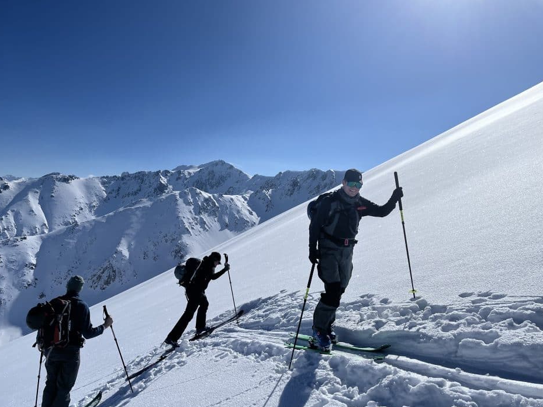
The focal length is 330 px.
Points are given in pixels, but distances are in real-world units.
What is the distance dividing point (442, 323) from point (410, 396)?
4.48 ft

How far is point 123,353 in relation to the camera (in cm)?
820

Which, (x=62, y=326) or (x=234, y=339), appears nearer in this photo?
(x=62, y=326)

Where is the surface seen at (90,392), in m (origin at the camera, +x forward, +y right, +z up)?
(6.38, -3.60, -3.76)

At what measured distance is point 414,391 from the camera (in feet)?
11.0

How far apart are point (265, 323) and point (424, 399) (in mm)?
3791

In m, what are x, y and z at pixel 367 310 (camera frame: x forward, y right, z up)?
(5.54, 1.64, -1.83)

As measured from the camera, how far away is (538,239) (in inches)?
205

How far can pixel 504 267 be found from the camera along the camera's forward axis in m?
5.00

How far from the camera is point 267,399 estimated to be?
12.9ft

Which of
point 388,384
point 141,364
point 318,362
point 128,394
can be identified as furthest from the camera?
point 141,364

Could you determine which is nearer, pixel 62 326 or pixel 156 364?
pixel 62 326

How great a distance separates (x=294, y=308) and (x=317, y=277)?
2.25 m

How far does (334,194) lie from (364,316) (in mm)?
2108

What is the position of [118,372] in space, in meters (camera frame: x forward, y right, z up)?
(6.93, -3.29, -3.65)

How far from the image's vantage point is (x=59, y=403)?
5.04 metres

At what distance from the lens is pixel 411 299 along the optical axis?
17.2 feet

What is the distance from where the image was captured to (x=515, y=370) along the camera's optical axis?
3.37 meters

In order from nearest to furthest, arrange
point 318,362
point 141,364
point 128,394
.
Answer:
point 318,362, point 128,394, point 141,364

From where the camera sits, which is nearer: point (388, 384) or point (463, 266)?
point (388, 384)

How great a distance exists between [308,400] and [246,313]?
14.0 ft

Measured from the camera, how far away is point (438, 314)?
180 inches

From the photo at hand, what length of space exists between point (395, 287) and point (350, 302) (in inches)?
34.1
